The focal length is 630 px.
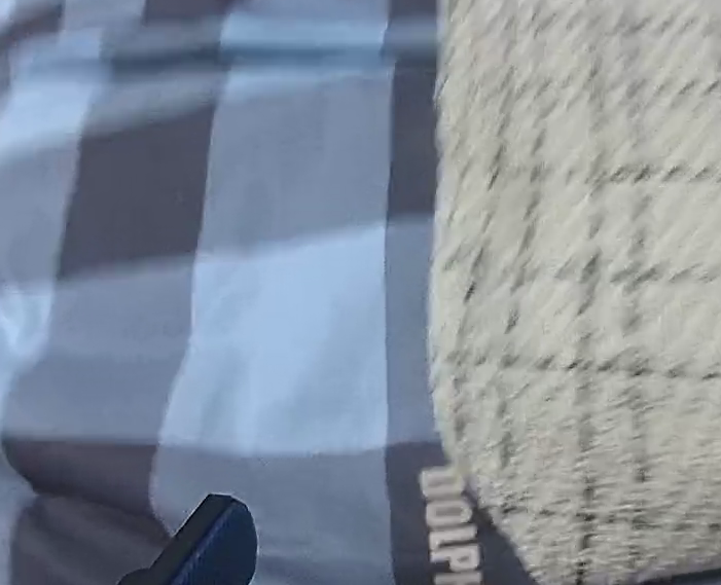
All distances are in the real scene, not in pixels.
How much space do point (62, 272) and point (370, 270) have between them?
0.15m

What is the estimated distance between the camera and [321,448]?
0.20m

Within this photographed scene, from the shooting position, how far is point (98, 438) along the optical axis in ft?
0.74

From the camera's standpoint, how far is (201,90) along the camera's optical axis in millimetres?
285

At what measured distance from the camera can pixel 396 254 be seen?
0.734 ft

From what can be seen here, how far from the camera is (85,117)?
0.991 ft

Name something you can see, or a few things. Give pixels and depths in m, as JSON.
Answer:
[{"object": "bed", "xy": [120, 179], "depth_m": 0.278}, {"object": "word DOLPHIN", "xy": [455, 554], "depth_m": 0.177}]

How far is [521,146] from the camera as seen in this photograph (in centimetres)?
20.7

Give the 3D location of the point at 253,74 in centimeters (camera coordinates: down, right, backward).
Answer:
(-9.9, -5.3, -27.9)

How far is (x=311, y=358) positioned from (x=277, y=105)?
0.382 feet

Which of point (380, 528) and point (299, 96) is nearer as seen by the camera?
point (380, 528)

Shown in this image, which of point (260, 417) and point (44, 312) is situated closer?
point (260, 417)

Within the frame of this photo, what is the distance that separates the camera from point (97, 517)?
216mm

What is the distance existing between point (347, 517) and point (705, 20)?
235mm

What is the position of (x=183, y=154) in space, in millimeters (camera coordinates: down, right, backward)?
(-60, -81, -272)

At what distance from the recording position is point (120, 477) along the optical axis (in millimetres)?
217

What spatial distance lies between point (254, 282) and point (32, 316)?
0.12 meters

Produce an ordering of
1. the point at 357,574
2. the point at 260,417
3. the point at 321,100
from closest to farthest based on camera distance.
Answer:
the point at 357,574, the point at 260,417, the point at 321,100
